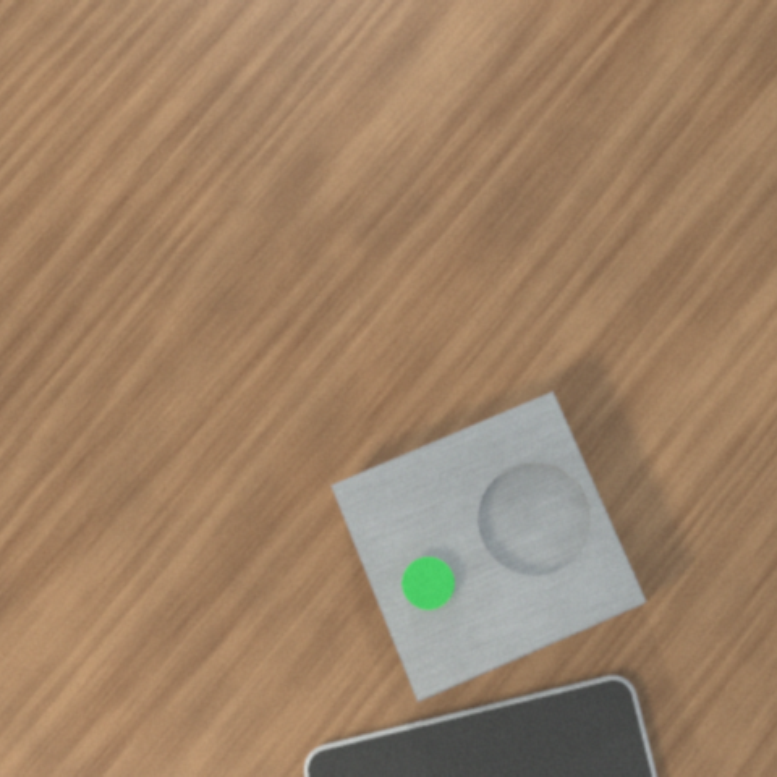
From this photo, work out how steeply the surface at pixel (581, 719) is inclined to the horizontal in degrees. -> 0°
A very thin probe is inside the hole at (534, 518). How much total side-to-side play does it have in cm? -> 5.3 centimeters
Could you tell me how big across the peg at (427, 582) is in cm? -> 2.4 centimeters
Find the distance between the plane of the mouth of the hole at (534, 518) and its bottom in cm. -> 0.8 centimeters
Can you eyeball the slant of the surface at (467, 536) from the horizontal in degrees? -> 0°
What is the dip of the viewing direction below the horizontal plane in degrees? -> 76°
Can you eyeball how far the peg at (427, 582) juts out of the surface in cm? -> 0.7 centimeters
